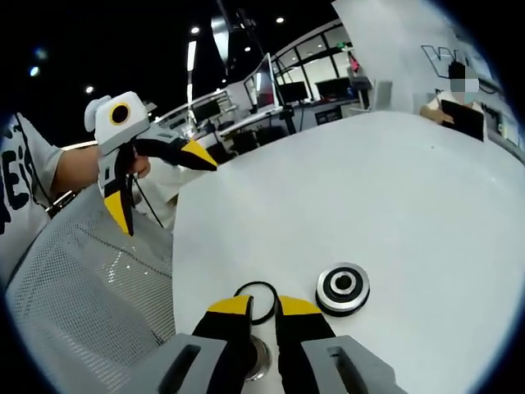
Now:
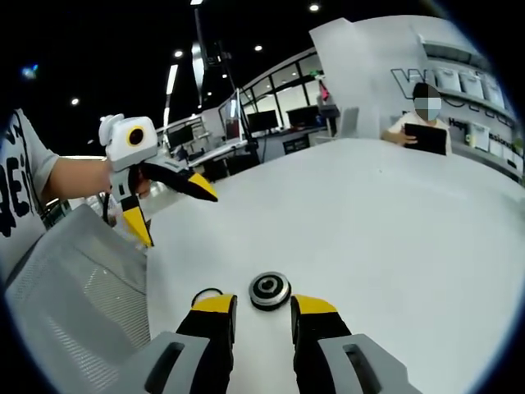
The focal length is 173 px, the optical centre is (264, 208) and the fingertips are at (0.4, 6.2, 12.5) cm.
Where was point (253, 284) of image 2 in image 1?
[321, 279]
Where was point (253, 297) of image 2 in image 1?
[322, 298]
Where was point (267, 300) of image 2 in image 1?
[343, 302]
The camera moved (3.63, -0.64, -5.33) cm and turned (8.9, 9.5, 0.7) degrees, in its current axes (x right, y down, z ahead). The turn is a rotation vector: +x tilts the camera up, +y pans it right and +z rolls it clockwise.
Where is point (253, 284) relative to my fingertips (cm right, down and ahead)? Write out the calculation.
Match in image 1: (321, 279)
Lens distortion: too large to triangulate
Depth ≈ 16.9 cm
Right of the camera ≈ -1.1 cm
Down from the camera ≈ 7.9 cm
Offset = (right, down, depth) - fingertips = (-1.1, 7.9, 16.9) - (0.4, 6.2, 12.5) = (-1.5, 1.7, 4.4) cm
Between the fingers? no
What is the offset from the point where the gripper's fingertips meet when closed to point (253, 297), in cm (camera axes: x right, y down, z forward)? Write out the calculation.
Match in image 1: (322, 298)
Lens distortion: too large to triangulate
Depth ≈ 15.6 cm
Right of the camera ≈ -1.1 cm
Down from the camera ≈ 8.8 cm
Offset = (right, down, depth) - fingertips = (-1.1, 8.8, 15.6) - (0.4, 6.2, 12.5) = (-1.5, 2.6, 3.1) cm
Between the fingers? no
